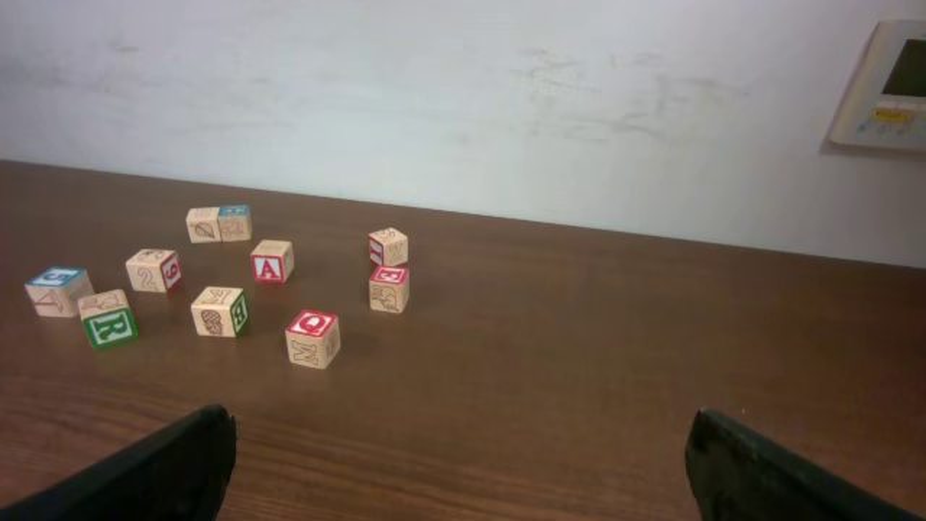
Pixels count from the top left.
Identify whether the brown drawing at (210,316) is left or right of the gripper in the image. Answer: Left
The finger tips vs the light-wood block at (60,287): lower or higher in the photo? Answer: Lower
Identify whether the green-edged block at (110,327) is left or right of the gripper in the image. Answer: Left
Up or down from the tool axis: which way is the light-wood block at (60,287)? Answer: Down
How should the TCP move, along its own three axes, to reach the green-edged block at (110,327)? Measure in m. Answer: Left: 0.272 m / down: 0.127 m / forward: 0.232 m
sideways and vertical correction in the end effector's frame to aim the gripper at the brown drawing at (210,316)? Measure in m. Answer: Left: 0.200 m / down: 0.125 m
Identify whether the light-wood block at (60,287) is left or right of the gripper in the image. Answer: Left
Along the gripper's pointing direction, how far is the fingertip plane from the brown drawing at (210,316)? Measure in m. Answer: About 0.247 m
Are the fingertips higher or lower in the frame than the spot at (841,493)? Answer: Higher
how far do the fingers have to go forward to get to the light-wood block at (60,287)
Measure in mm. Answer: About 260 mm
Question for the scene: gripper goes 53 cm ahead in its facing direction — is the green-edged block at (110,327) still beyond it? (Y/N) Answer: N
